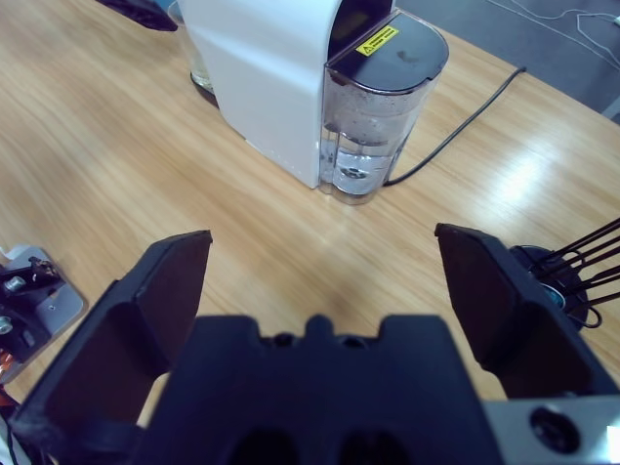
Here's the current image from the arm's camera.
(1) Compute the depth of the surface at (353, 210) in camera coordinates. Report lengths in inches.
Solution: 14.5 inches
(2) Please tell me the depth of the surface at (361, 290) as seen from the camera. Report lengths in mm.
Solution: 321 millimetres
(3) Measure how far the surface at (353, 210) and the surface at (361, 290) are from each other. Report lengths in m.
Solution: 0.104 metres
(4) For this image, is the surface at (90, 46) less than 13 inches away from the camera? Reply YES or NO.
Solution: NO
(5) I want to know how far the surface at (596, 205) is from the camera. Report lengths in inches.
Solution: 14.7 inches
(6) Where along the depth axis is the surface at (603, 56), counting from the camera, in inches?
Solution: 68.6 inches
